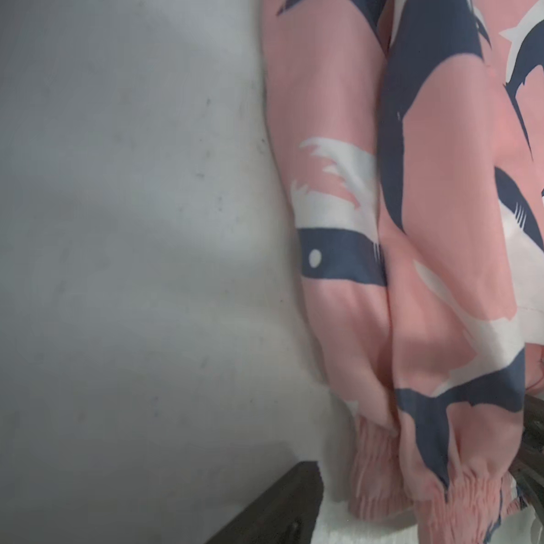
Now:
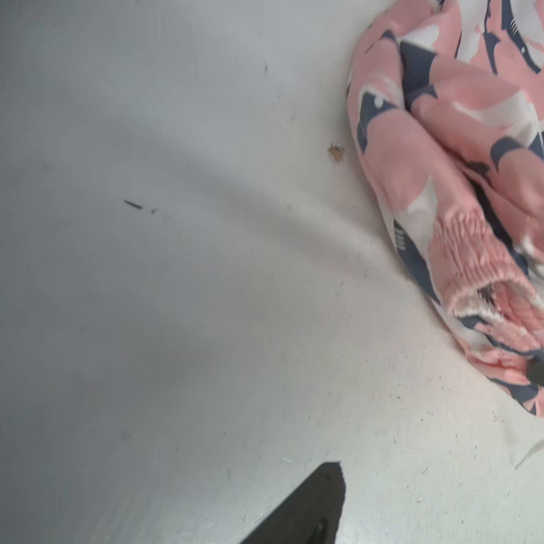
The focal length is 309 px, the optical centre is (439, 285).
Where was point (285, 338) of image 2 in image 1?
[111, 280]
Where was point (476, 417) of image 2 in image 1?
hidden
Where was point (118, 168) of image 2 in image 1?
out of view
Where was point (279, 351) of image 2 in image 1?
[96, 306]
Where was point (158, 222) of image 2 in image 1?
out of view
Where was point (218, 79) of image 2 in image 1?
out of view
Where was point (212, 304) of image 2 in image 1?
out of view
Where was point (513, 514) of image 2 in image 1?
hidden
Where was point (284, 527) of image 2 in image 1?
on the gripper
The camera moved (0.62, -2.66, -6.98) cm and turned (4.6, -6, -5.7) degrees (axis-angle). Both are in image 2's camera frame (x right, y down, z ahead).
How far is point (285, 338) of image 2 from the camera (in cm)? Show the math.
Same point in image 1: (111, 280)
Lens distortion: small
Without the rotation = (111, 280) rotated by (-4.6, 6, 5.7) degrees = (174, 276)
Disparity in x = 174 - 285 = -111 px
Pixels from centre = 174 - 439 = -265 px
Depth = (focal length * move right - pixels from centre * move ahead) / disparity = (309 * 0.62 - (-265) * (-6.98)) / (-111) = (191.58 - 1849.7) / (-111) = -1658.12 / (-111) = 14.9 cm
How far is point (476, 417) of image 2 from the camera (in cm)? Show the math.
Same point in image 1: hidden, so can't triangulate
Estimated depth: about 24.2 cm
